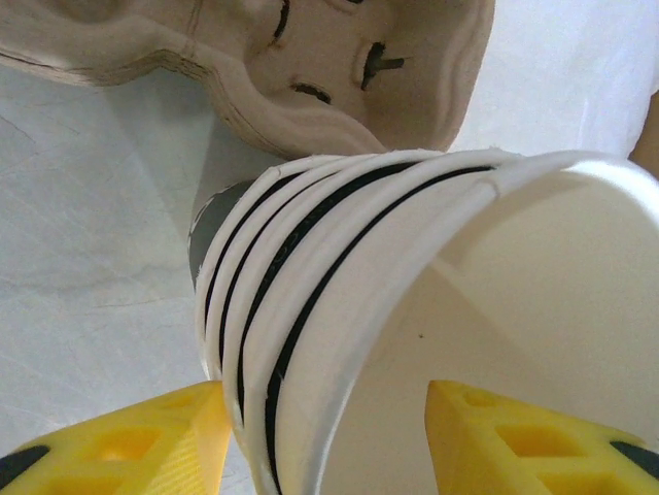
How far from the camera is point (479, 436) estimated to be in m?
0.065

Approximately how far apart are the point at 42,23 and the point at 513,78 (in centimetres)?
21.7

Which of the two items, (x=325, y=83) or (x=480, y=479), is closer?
(x=480, y=479)

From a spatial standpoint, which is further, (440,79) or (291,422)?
(440,79)

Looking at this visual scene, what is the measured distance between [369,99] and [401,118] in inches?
0.88

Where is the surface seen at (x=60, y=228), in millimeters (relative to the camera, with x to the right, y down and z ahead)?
(-119, -9, 181)

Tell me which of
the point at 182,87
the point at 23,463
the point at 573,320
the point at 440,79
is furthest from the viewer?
the point at 182,87

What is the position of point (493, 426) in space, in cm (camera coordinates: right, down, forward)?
(2.9, 3.0, 6.8)

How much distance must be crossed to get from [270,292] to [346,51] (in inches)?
5.47

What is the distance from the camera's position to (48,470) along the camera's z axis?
0.057 meters

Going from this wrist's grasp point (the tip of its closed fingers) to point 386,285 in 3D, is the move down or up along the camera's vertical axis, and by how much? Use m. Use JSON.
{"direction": "up", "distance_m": 0.030}

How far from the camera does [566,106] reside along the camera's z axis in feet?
0.767

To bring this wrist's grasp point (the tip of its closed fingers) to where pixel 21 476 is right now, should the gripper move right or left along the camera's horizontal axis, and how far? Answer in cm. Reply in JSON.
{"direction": "left", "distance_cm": 4.3}

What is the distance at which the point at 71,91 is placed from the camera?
173 mm

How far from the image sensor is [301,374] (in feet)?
0.225

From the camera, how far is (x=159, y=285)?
0.672ft

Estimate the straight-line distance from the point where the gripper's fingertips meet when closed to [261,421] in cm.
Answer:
2.0

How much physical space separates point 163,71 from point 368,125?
0.324ft

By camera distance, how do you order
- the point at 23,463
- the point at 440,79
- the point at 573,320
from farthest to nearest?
1. the point at 440,79
2. the point at 573,320
3. the point at 23,463

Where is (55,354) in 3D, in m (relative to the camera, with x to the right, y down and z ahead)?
(-0.127, 0.050, 0.190)

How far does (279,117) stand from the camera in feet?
0.441

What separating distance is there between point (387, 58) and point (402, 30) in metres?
0.013

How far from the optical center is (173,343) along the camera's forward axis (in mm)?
214

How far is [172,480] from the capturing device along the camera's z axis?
0.061m

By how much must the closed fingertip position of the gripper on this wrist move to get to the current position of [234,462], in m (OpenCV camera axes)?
(-0.055, 0.094, 0.151)

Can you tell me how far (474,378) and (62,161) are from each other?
191 mm

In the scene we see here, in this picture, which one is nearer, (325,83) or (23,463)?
(23,463)
